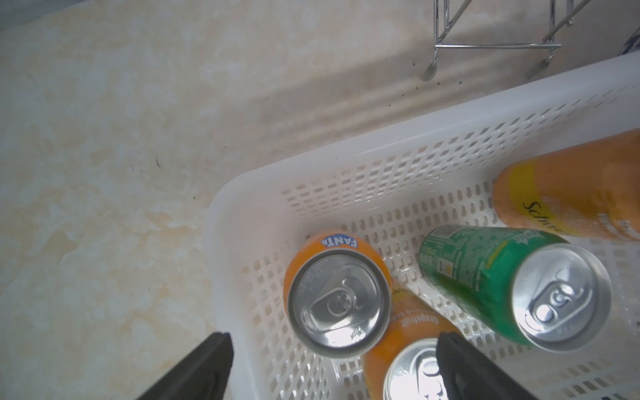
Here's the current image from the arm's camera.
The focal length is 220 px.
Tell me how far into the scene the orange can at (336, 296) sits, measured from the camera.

Its depth is about 11.5 cm.

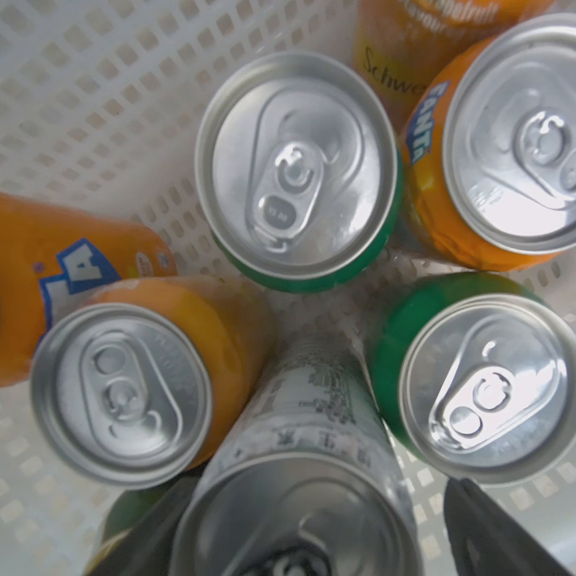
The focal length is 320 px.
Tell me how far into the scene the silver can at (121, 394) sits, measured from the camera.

Its depth is about 9.5 cm.

